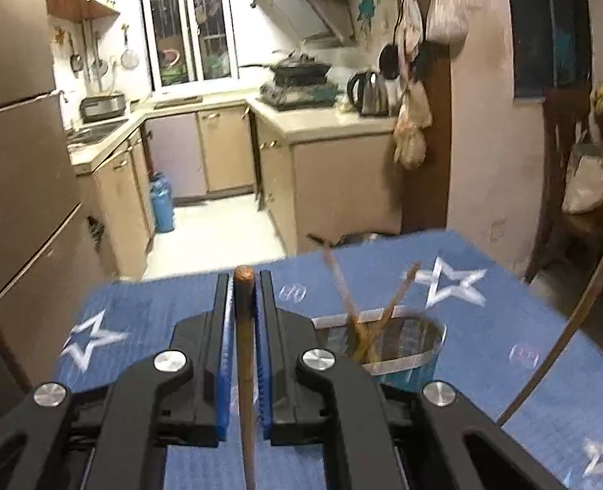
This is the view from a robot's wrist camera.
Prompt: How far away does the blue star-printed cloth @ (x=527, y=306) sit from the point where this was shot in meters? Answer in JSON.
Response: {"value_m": 0.6}

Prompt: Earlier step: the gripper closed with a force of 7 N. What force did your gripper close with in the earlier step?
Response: Your gripper closed with a force of 7 N.

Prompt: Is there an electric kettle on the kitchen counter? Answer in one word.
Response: Yes

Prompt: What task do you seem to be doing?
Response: You seem to be moving wooden sticks into or out of a container on the table.

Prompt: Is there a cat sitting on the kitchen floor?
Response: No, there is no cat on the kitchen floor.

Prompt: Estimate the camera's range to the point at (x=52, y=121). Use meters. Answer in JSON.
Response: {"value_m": 0.8}

